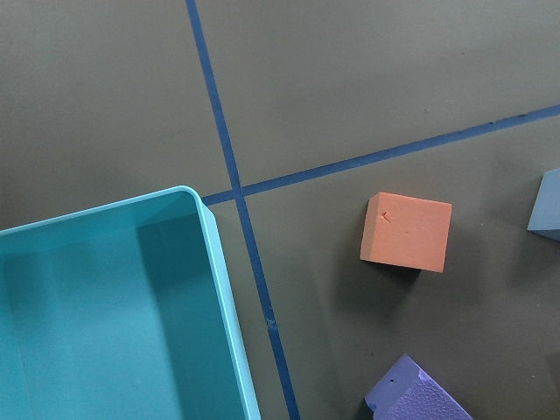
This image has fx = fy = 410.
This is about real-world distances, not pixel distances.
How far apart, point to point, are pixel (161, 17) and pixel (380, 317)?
0.379 m

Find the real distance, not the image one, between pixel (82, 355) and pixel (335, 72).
0.381 m

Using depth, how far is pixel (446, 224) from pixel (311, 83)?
0.193 m

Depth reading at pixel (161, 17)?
0.425 m

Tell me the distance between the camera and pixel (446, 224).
0.347 m

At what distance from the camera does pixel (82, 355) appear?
0.401 m

